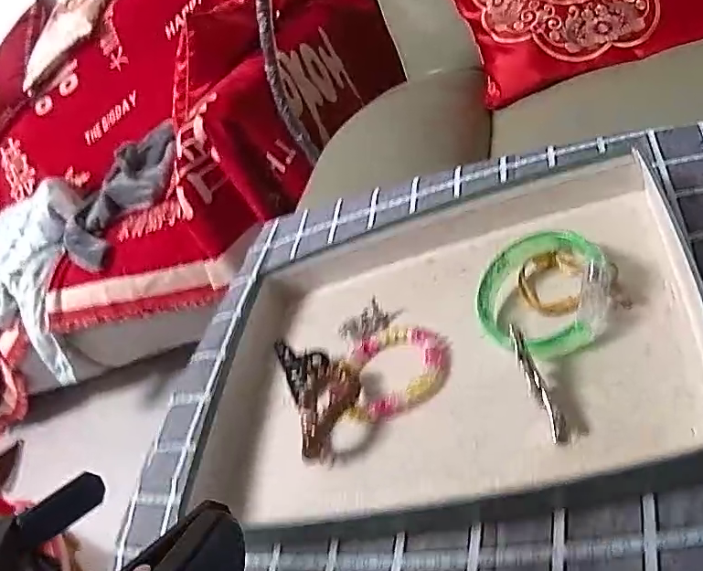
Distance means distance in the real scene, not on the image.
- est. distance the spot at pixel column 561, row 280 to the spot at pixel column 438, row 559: 0.169 m
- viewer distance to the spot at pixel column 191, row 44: 0.978 m
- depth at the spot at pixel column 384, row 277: 0.400 m
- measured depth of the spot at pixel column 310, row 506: 0.292 m
